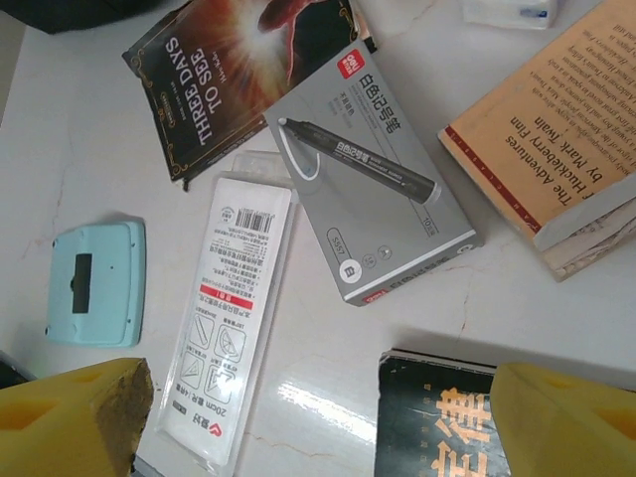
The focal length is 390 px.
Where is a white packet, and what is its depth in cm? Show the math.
Position in the image: (229, 308)
Opposite edges: (192, 456), (268, 153)
Size in pixels = √((268 - 192)² + (456 - 153)²) = 312 px
Real size ≈ 25.0 cm
Distance = focal length · real size / size in pixels = 390 · 25.0 / 312 = 31.2 cm
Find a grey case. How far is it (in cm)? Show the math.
Position in the image: (373, 189)
Opposite edges: (301, 201), (418, 140)
Size in pixels = √((418 - 301)² + (201 - 140)²) = 132 px
Real size ≈ 8.1 cm
Distance = focal length · real size / size in pixels = 390 · 8.1 / 132 = 23.9 cm
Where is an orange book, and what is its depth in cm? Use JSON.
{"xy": [556, 159], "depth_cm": 19.6}
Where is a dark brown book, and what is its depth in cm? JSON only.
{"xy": [248, 70], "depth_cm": 32.2}
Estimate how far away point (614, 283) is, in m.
0.195
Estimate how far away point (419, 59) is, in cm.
26.2
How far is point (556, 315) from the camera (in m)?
0.205
